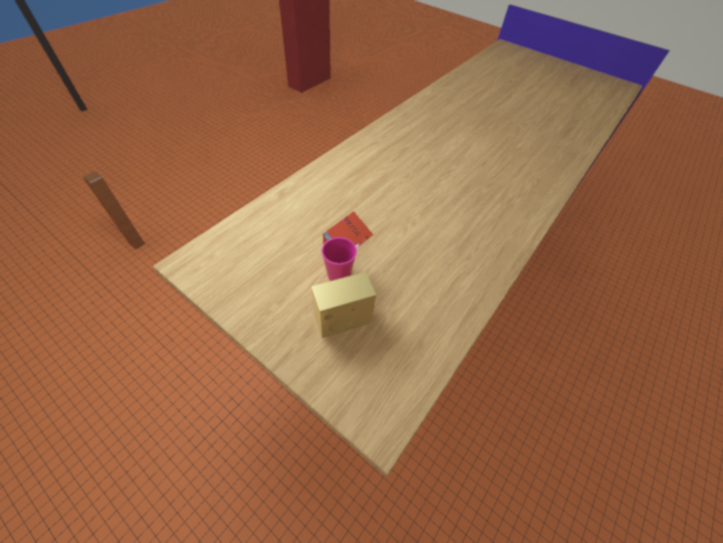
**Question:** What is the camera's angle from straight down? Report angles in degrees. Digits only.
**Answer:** 37

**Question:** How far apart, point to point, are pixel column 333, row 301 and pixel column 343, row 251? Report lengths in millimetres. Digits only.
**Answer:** 175

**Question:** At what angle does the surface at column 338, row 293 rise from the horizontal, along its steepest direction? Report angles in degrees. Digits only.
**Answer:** 0

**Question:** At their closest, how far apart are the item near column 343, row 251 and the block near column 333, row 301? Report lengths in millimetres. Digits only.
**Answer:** 46

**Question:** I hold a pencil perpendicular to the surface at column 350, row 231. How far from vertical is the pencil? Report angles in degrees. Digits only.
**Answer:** 28

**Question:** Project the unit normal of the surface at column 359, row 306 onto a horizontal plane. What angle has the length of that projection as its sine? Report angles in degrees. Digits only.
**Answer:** 90

